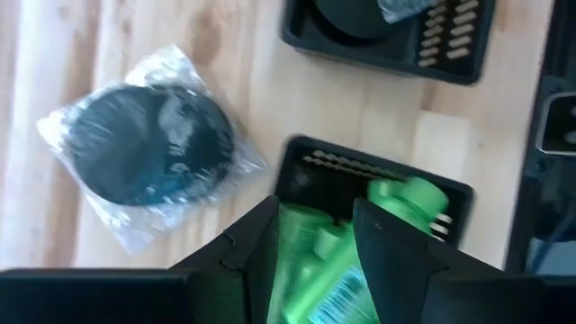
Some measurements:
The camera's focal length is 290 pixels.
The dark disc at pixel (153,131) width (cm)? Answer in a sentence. From the image, the width of the dark disc at pixel (153,131) is estimated at 9.7 centimetres.
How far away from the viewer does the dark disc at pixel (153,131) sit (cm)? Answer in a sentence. From the viewpoint of this photo, the dark disc at pixel (153,131) is 17.8 centimetres away.
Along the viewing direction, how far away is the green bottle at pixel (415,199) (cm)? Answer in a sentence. Along the camera's viewing axis, the green bottle at pixel (415,199) is 14.8 centimetres out.
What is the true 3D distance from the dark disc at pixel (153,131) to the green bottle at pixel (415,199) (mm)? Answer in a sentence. Going straight from the dark disc at pixel (153,131) to the green bottle at pixel (415,199) covers 155 millimetres.
